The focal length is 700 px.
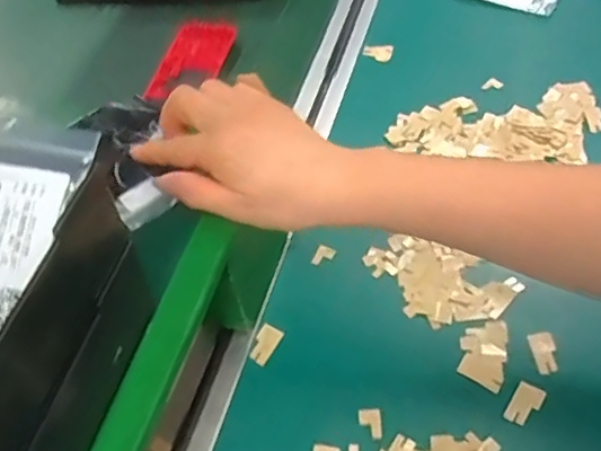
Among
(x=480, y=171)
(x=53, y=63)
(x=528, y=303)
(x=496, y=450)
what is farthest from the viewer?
(x=53, y=63)

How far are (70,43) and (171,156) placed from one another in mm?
443

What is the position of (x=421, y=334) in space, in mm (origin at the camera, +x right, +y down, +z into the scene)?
(80, 72, 476)

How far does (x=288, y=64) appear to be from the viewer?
0.751 metres

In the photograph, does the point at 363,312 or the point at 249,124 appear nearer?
the point at 249,124

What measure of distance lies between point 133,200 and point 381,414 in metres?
0.202

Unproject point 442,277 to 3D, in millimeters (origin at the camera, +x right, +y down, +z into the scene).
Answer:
(99, 36, 496)

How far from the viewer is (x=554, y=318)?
47.5cm

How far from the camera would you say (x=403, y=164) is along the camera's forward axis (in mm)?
389

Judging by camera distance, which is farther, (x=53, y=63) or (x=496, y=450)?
(x=53, y=63)

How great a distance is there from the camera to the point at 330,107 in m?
0.626

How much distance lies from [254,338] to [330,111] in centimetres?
23.7

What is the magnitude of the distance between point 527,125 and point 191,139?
299 millimetres

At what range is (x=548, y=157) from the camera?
0.554 metres

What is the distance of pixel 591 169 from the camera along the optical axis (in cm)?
37.3

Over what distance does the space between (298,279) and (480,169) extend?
173 mm

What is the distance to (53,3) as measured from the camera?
77.5 centimetres

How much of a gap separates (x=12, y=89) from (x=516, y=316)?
61.3 centimetres

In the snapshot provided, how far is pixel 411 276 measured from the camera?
500mm

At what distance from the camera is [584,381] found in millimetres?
451

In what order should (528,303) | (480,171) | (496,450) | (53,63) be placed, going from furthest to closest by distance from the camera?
(53,63) > (528,303) > (496,450) > (480,171)

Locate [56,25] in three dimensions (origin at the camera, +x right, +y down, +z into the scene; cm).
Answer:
(-27.8, -22.9, 78.1)

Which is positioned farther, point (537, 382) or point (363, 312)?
point (363, 312)
